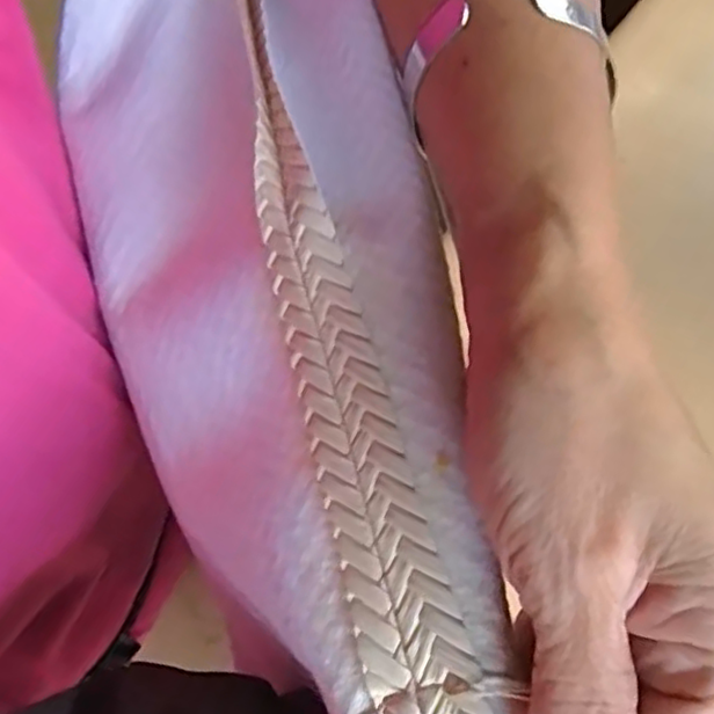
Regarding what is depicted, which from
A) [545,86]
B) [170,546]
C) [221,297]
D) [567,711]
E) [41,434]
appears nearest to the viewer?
[567,711]

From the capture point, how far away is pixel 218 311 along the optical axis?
0.660ft

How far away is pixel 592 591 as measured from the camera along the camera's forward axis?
4.51 inches

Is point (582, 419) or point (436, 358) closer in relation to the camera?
point (582, 419)

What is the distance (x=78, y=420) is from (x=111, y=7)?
0.443 feet

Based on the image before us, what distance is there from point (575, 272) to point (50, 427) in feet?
0.524

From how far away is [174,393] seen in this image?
212 mm

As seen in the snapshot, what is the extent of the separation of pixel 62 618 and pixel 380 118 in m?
0.199

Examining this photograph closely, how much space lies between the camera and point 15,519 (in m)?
0.228

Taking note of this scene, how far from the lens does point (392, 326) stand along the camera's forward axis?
0.171m

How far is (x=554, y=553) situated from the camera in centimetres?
11.7

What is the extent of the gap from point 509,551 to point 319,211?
10.1 centimetres

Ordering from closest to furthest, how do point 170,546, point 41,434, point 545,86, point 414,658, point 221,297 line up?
1. point 414,658
2. point 545,86
3. point 221,297
4. point 41,434
5. point 170,546

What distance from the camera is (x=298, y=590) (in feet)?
0.526

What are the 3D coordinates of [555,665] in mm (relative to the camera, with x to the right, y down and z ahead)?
(35, 54, 119)

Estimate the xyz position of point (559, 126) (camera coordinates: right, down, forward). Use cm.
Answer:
(4.4, -4.9, 15.8)

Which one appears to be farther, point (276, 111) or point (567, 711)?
point (276, 111)

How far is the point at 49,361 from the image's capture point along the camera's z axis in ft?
0.714

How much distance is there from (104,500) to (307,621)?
12.4 centimetres

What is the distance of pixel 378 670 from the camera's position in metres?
0.143

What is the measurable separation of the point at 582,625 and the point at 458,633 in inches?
1.25

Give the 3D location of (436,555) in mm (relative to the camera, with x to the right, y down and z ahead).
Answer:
(17, 41, 147)

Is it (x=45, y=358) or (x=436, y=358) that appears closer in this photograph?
(x=436, y=358)
